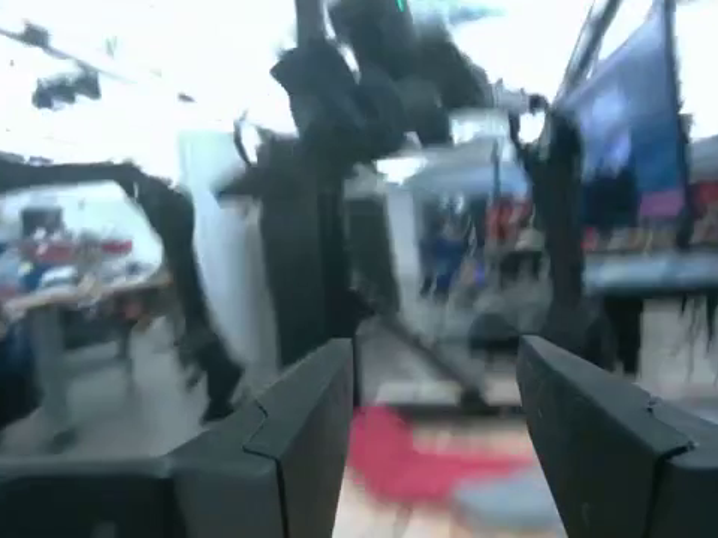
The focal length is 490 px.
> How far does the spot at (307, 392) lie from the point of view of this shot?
3.1 in
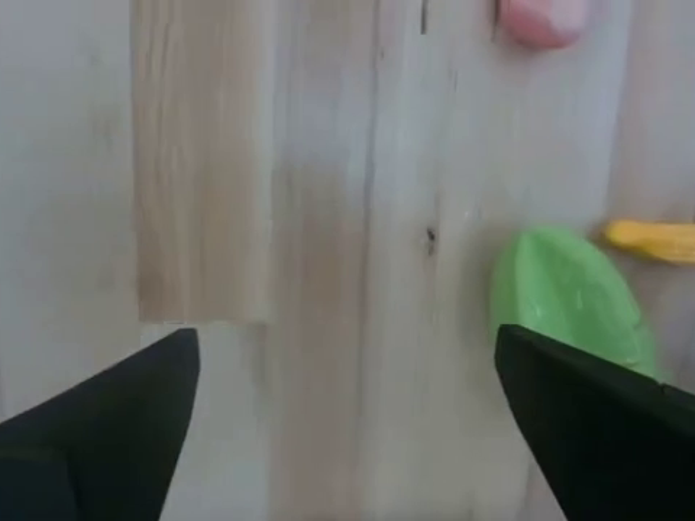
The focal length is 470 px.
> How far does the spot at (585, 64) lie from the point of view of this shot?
7.1 in
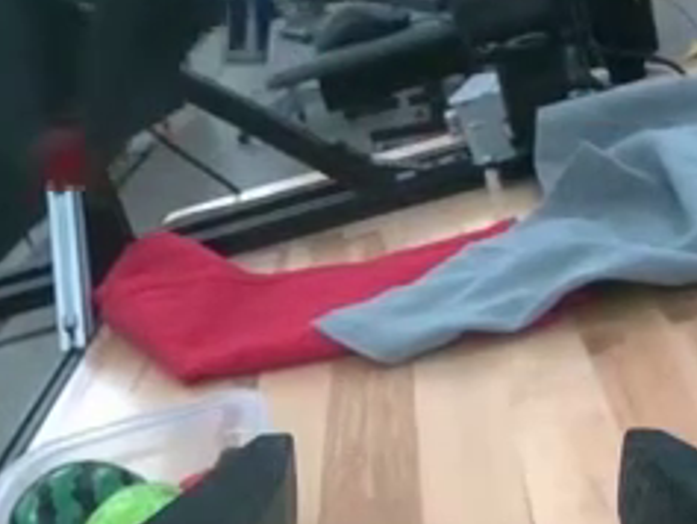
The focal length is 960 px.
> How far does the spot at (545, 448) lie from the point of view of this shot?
15.9 in
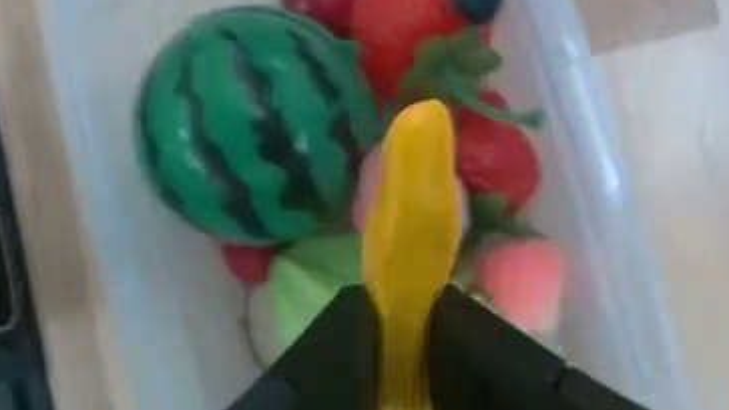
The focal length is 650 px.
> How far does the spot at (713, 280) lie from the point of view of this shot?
7.3 in
